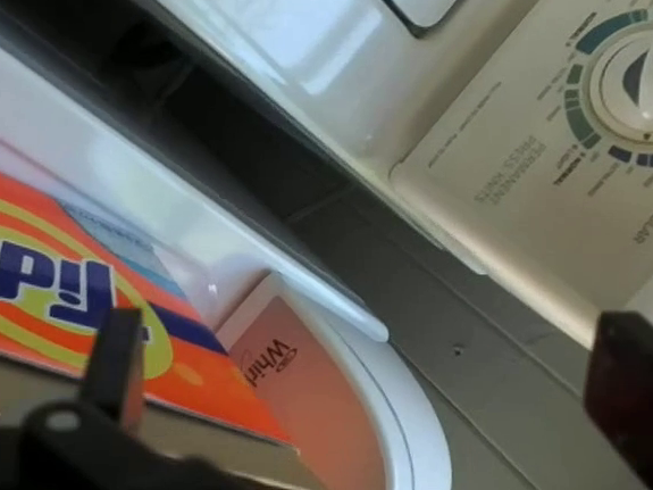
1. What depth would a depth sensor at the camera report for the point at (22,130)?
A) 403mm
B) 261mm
A
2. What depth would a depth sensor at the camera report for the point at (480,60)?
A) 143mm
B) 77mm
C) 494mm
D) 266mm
C
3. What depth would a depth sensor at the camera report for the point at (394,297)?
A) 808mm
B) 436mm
A
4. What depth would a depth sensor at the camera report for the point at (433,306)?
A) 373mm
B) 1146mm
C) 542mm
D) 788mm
D
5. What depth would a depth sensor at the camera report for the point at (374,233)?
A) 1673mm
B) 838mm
B
